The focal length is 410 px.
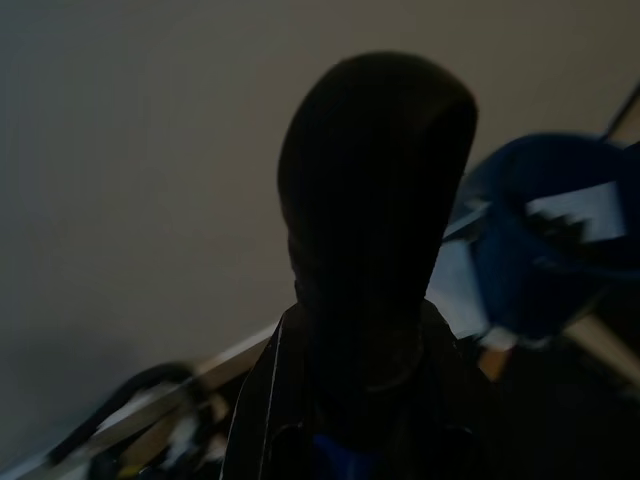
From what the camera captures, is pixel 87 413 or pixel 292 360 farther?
pixel 87 413

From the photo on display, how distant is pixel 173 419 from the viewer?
1.913 ft

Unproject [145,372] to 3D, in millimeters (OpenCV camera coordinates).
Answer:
(-222, 174, 508)

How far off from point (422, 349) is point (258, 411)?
3.0 cm

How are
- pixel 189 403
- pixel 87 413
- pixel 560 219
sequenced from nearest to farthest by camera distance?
pixel 87 413 → pixel 189 403 → pixel 560 219

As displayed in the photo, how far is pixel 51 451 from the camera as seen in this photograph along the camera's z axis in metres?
0.514

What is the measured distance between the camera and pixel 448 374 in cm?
6.8

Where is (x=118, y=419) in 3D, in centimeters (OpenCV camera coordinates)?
(-27.5, 25.1, 54.6)

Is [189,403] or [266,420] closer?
[266,420]

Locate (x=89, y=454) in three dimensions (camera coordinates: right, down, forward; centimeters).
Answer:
(-32.0, 30.3, 55.5)

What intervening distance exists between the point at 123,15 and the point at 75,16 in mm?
26

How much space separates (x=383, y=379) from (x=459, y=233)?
715 millimetres

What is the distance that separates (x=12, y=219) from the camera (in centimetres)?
29.3

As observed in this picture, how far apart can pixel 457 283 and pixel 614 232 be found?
0.254 meters

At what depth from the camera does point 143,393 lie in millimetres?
535

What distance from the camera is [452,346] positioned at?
0.242 feet

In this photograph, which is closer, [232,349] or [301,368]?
[301,368]

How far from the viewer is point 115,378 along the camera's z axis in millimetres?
485

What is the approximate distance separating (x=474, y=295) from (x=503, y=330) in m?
0.078

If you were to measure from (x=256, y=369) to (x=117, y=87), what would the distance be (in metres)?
0.261

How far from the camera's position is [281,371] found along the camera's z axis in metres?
0.069

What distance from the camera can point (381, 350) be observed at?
6.7cm

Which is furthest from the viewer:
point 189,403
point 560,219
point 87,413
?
point 560,219
